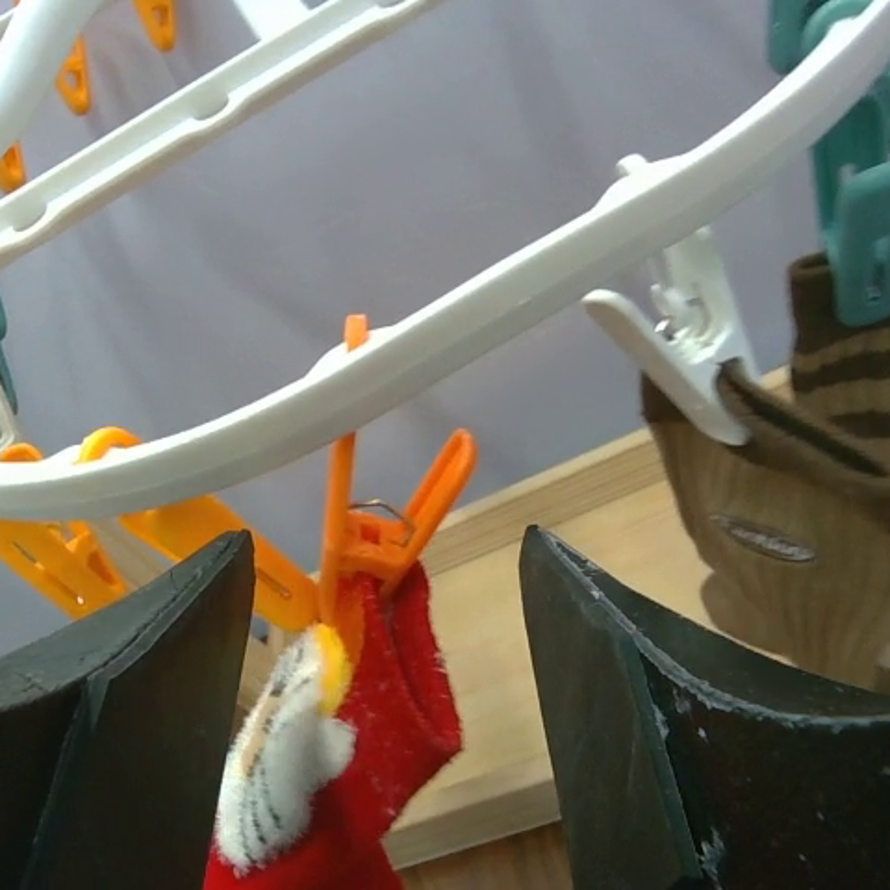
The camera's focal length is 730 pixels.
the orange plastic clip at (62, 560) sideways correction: Left by 9 centimeters.
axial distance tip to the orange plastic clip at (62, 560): 2 centimeters.
